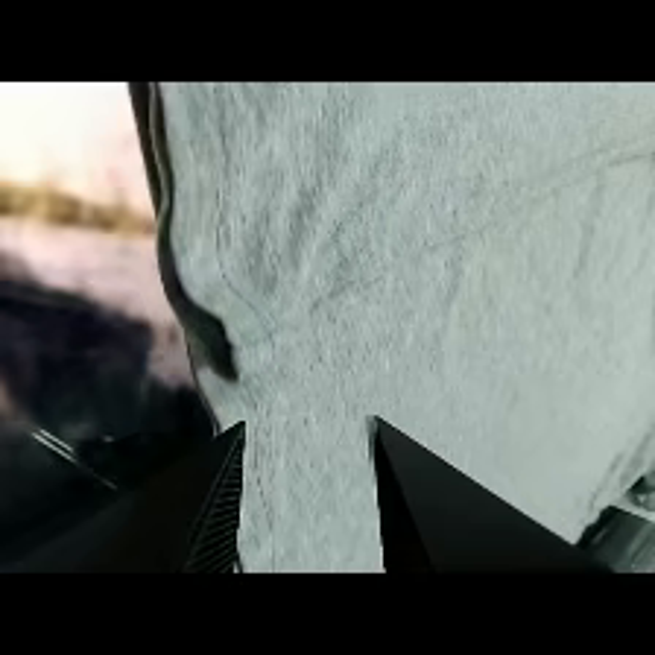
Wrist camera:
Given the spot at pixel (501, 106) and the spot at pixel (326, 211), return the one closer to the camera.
The spot at pixel (326, 211) is closer to the camera.
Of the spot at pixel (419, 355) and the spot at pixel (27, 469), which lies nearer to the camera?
The spot at pixel (27, 469) is closest.
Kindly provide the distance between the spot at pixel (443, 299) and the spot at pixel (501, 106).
roughly 7.9 centimetres
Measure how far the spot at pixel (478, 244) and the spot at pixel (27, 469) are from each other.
That's roughly 19.7 centimetres.
